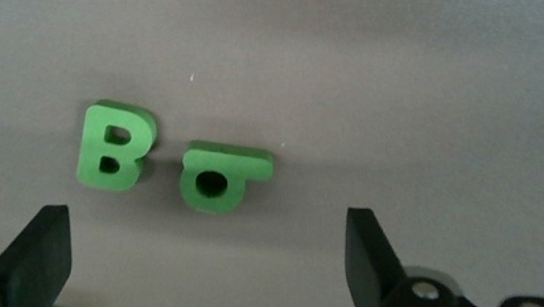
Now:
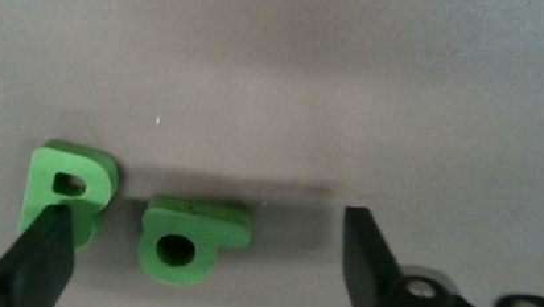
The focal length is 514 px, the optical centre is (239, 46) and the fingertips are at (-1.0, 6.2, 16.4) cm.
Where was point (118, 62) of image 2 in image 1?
[156, 31]
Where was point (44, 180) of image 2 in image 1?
[97, 132]
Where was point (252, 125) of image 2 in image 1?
[271, 79]
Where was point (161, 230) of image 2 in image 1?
[198, 168]
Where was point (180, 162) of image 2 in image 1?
[212, 111]
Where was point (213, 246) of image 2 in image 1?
[242, 179]
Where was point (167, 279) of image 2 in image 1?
[205, 209]
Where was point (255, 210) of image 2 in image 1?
[277, 149]
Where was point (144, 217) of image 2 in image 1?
[184, 157]
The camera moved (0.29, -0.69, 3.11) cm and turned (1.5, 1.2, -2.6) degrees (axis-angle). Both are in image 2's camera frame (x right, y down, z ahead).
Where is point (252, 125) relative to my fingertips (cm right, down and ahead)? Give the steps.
In image 1: (271, 79)
Lens distortion: small
Corrected for the turn = (271, 79) rotated by (-1.5, -1.2, 2.6) degrees = (258, 94)
Disparity in y = 94 − 125 = -31 px
Pixels from centre = 94 − 46 = 48 px
Depth = (focal length × move down − pixels from centre × move ahead) / disparity = (514 × (-0.69) − 48 × 3.11) / (-31) = (-354.66 − 149.28) / (-31) = -503.94 / (-31) = 16.3 cm
Right of the camera = (x − centre x) × depth / focal length = (252 − 239) × 16.3 / 514 = 0.4 cm
Down from the camera = (y − centre y) × depth / focal length = (125 − 46) × 16.3 / 514 = 2.5 cm
Offset = (right, down, depth) − fingertips = (0.4, 2.5, 16.3) − (-1.0, 6.2, 16.4) = (1.4, -3.7, -0.1) cm
Between the fingers? no
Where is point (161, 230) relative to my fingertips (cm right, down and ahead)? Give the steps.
In image 1: (198, 168)
Lens distortion: small
Corrected for the turn = (198, 168) rotated by (-1.5, -1.2, 2.6) degrees = (181, 180)
Disparity in y = 180 − 230 = -50 px
Pixels from centre = 180 − 46 = 134 px
Depth = (focal length × move down − pixels from centre × move ahead) / disparity = (514 × (-0.69) − 134 × 3.11) / (-50) = (-354.66 − 416.74) / (-50) = -771.4 / (-50) = 15.4 cm
Right of the camera = (x − centre x) × depth / focal length = (161 − 239) × 15.4 / 514 = -2.3 cm
Down from the camera = (y − centre y) × depth / focal length = (230 − 46) × 15.4 / 514 = 5.5 cm
Offset = (right, down, depth) − fingertips = (-2.3, 5.5, 15.4) − (-1.0, 6.2, 16.4) = (-1.3, -0.7, -1.0) cm
Between the fingers? yes
